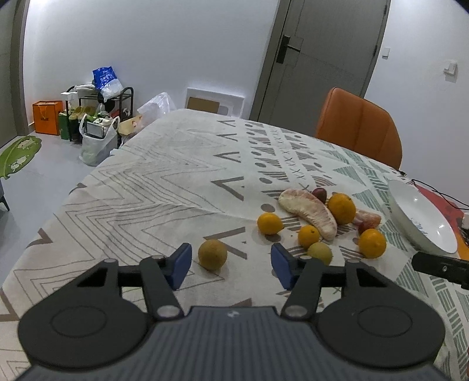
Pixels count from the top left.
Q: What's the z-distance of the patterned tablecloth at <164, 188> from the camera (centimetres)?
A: 25.3 cm
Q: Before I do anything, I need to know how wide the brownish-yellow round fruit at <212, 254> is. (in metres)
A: 0.025 m
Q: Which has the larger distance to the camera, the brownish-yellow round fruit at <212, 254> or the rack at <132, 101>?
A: the rack
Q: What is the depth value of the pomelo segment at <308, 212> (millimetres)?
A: 263 mm
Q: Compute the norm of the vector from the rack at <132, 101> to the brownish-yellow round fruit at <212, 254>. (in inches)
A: 72.3 in
